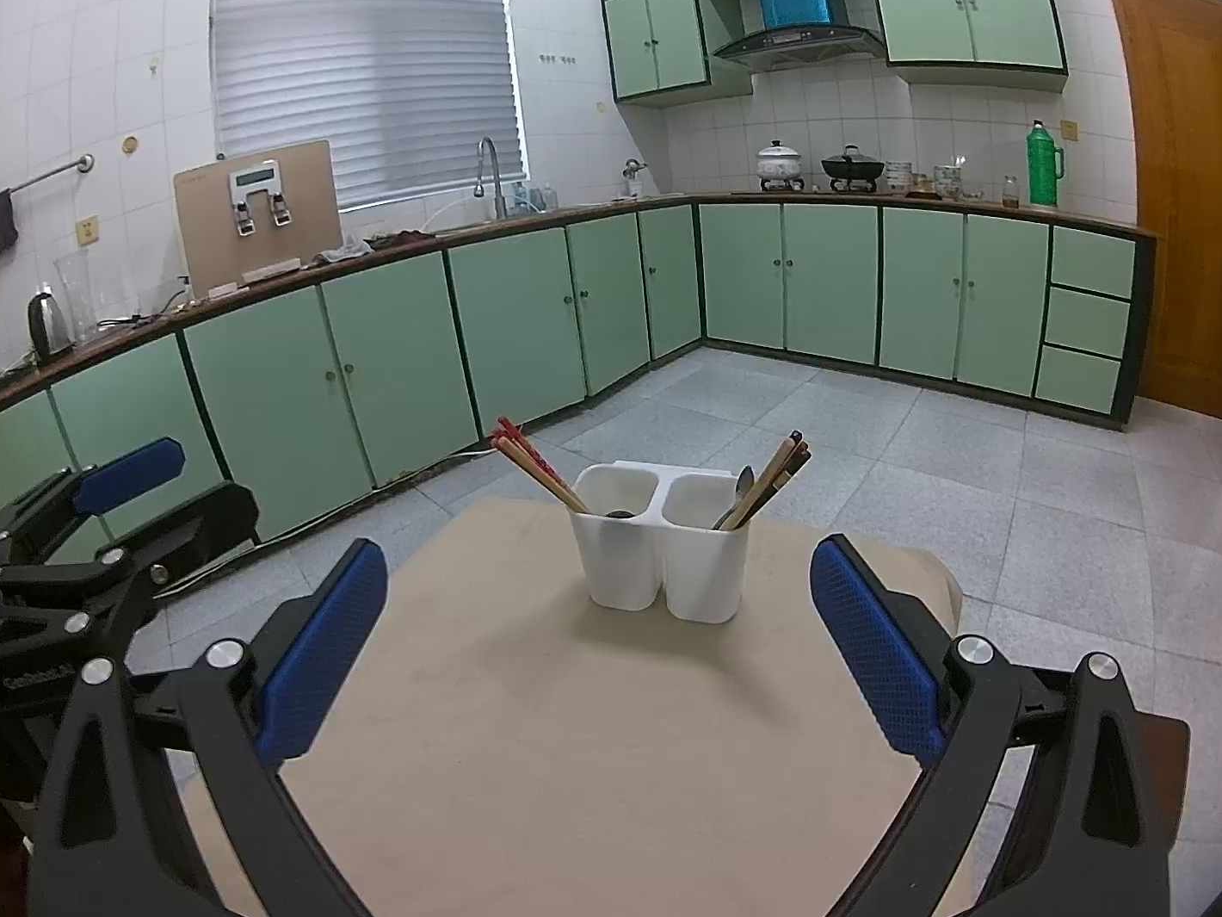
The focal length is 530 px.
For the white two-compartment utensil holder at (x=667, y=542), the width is 14.2 centimetres.
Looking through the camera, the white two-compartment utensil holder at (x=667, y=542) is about 40.8 centimetres away.
